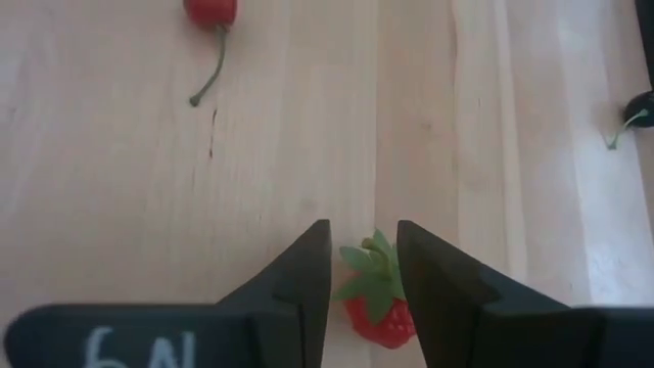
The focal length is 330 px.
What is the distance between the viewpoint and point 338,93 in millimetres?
158

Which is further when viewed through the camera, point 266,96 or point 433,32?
point 433,32

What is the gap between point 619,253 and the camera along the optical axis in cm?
20.7

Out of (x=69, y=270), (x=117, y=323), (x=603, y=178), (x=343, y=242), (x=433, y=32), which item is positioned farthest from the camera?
(x=603, y=178)

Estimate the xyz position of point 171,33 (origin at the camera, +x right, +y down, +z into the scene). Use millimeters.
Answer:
(-64, -62, 135)

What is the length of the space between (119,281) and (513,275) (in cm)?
18.1

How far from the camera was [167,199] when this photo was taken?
0.123 meters

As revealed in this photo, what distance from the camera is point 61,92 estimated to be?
11.8cm

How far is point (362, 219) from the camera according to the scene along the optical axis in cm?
15.0

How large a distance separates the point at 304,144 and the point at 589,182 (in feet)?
0.623

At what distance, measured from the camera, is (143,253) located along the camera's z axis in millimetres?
117

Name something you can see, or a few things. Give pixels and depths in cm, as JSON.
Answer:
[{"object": "small red fruit", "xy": [377, 308], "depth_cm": 12.3}]

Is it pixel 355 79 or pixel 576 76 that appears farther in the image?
pixel 576 76

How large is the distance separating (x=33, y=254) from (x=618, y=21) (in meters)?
0.391

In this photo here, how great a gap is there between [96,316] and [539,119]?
0.782ft

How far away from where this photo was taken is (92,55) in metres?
0.123

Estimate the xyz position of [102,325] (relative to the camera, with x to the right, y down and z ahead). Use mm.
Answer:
(-25, 16, 36)

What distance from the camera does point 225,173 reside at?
0.434 ft
